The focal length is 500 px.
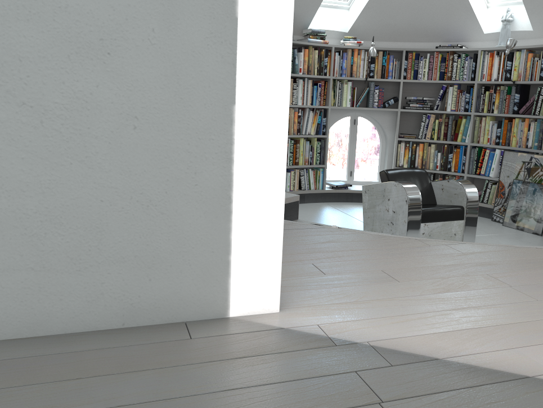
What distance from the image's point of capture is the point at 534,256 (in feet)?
7.48

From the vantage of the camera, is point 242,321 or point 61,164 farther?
point 242,321

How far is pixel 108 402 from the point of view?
3.54 ft

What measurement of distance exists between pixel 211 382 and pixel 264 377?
0.13 m

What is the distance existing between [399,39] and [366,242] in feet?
16.5

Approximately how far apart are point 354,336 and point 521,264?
43.7 inches

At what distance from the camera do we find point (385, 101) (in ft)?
22.0

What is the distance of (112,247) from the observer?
53.6 inches

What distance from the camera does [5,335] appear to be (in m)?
1.32

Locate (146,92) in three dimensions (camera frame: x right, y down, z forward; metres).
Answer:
(-0.33, -0.29, 1.30)

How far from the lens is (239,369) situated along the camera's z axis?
123 cm

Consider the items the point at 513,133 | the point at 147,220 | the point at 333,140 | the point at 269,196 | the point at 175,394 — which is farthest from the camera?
the point at 333,140

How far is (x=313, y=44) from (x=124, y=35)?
17.3 feet

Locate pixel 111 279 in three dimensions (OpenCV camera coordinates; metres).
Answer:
(-0.44, 0.21, 1.38)

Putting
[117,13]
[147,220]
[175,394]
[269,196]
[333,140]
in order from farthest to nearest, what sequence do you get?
[333,140] → [269,196] → [147,220] → [117,13] → [175,394]

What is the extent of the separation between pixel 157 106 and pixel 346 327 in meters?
0.83

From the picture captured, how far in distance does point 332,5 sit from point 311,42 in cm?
64

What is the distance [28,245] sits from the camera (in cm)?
129

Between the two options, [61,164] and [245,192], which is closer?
[61,164]

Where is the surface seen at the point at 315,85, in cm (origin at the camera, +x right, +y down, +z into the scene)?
(57, -152, 640)

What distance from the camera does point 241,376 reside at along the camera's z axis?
3.94 ft

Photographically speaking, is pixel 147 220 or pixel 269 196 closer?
pixel 147 220

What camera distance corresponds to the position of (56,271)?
4.36ft
